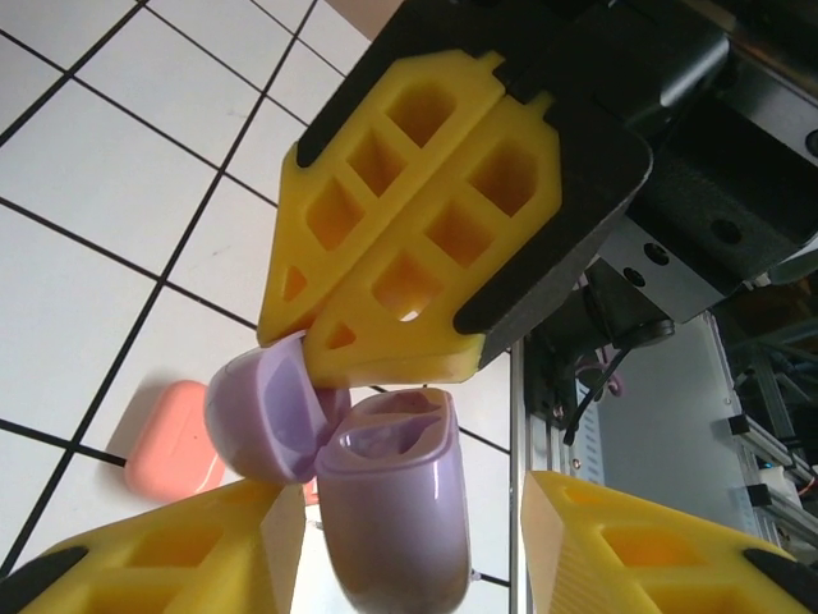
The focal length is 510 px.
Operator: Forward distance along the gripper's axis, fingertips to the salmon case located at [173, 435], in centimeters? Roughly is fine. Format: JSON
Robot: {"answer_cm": 12}
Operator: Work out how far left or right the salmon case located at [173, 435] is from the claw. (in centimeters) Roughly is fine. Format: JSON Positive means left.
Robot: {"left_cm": 11}
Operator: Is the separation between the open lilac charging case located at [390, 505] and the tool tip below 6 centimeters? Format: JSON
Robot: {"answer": true}
